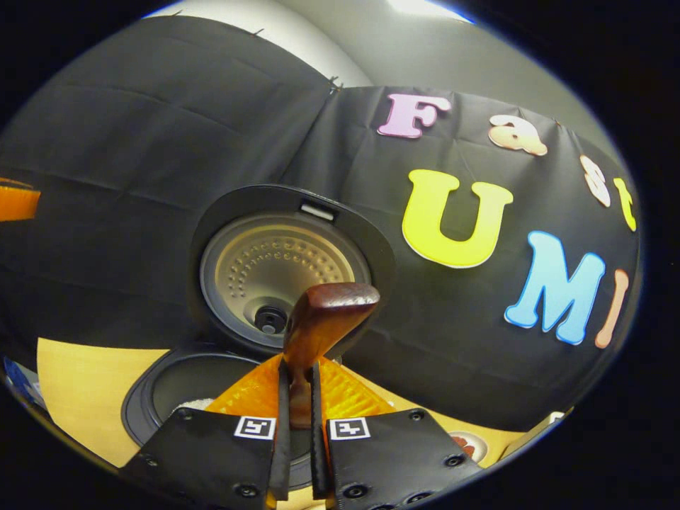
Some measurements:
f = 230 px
measured depth of the spot at (380, 327): 68.9 cm
the wooden spoon at pixel (322, 315) depth value: 7.7 cm
depth at the spot at (409, 234): 71.6 cm
the spot at (237, 117) ↔ the spot at (409, 234) distance: 86.4 cm
estimated 3D distance, the spot at (380, 327) to the spot at (353, 169): 68.3 cm
